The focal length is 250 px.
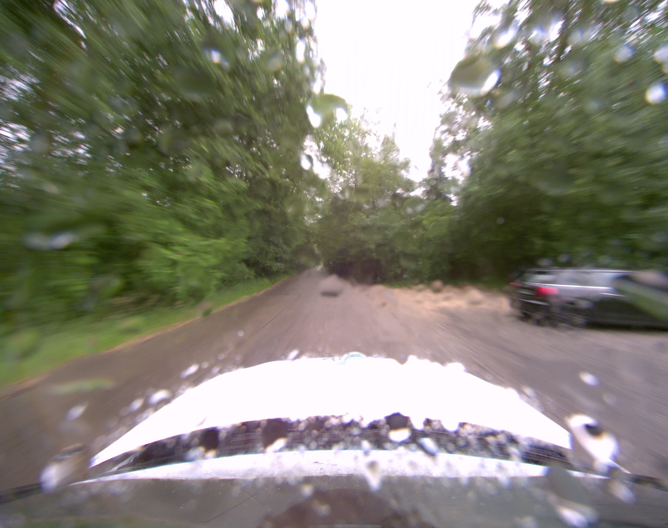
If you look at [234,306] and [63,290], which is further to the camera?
[234,306]

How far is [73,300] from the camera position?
5.16 m

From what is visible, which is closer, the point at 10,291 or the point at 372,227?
the point at 10,291

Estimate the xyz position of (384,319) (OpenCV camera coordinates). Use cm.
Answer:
(128, 157, 699)

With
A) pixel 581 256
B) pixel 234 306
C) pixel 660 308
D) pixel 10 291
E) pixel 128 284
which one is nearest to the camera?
pixel 10 291

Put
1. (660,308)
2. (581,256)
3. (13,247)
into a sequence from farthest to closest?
(581,256) > (660,308) > (13,247)

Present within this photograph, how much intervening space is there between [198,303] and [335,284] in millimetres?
10291

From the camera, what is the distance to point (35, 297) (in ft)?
14.4

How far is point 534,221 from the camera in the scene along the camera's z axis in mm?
12723

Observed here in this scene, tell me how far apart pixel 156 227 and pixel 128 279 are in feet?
8.43

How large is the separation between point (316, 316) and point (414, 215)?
13918 mm

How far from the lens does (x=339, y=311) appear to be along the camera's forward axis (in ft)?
26.3

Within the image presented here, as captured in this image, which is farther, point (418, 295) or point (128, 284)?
point (418, 295)

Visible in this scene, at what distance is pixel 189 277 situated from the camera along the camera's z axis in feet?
21.6

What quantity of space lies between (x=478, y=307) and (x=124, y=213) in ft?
35.7

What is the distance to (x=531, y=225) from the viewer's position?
12.9 metres

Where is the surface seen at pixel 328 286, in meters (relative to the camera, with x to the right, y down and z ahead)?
(-0.66, 1.56, 16.73)

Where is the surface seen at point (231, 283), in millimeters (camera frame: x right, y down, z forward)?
(-5772, 1126, 13440)

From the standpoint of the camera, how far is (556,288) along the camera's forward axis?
19.2 ft

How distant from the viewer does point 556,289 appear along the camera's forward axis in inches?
230

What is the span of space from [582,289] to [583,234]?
9.79 metres

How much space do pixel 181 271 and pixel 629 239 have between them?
16.1 meters

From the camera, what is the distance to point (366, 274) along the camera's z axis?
27.1m
